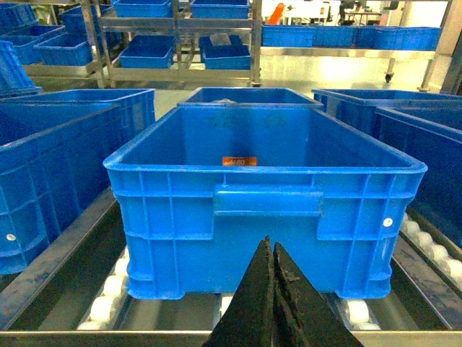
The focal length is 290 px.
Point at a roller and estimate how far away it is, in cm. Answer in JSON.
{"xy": [356, 311], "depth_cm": 32.5}
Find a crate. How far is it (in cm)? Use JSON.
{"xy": [55, 146], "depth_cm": 42.2}
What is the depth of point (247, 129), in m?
0.673
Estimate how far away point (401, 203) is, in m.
0.296
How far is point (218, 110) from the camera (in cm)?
65.7
